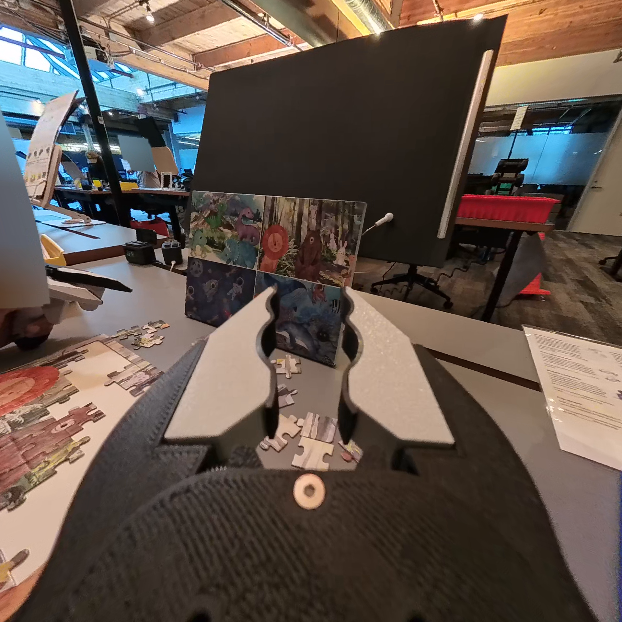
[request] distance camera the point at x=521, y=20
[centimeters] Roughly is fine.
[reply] 390
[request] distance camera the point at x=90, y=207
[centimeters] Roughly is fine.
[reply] 370
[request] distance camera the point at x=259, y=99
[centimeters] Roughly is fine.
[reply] 43
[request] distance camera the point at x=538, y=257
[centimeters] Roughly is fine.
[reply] 165
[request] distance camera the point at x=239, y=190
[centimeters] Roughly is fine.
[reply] 45
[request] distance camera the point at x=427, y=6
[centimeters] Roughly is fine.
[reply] 377
